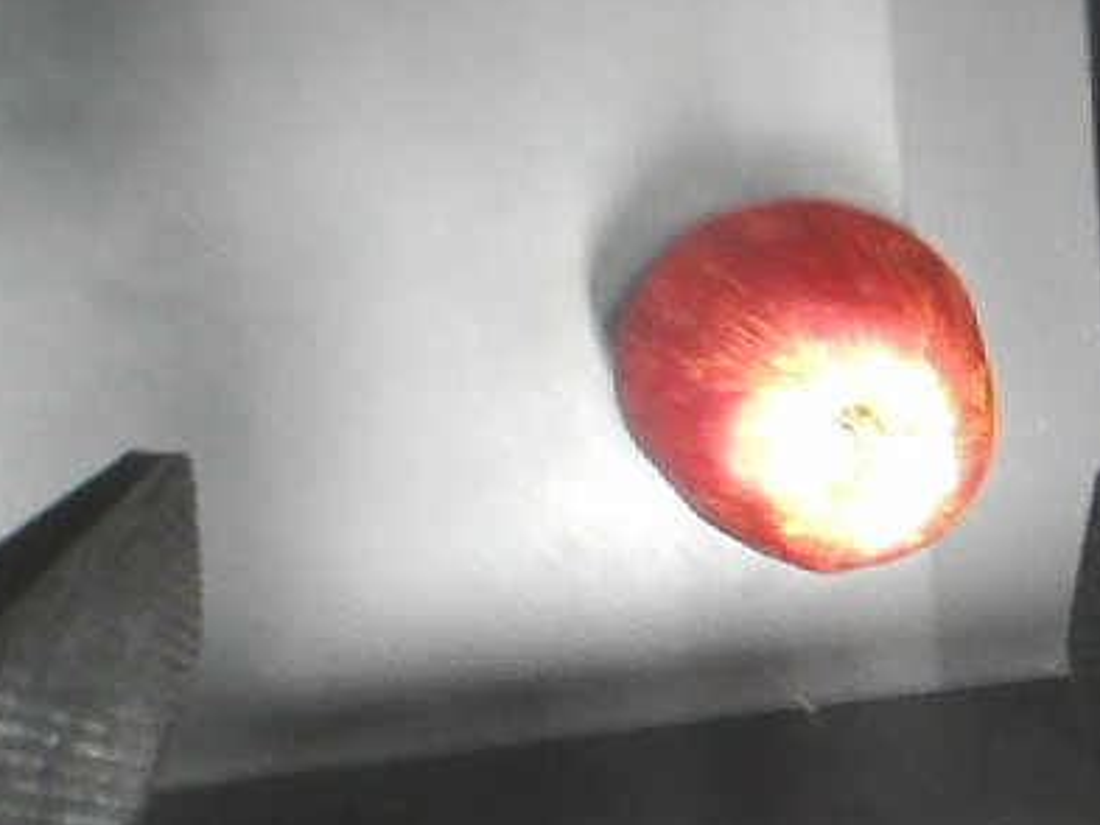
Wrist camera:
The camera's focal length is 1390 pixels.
[INFO] width of the apple in scene: 2.6 in.
